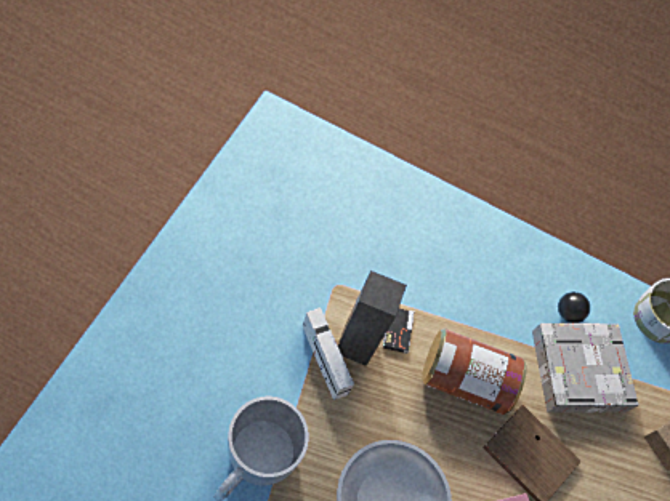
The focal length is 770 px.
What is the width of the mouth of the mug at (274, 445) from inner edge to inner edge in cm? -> 8
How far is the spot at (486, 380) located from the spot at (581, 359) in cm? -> 16
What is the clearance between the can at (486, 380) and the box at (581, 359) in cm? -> 4
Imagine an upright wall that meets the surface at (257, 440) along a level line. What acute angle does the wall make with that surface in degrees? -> 90
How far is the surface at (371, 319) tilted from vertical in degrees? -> 0
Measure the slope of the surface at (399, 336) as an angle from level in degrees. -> 0
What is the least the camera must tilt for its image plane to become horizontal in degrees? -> 29
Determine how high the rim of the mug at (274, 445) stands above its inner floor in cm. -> 8
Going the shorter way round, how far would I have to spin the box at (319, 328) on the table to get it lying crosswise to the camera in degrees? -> 67
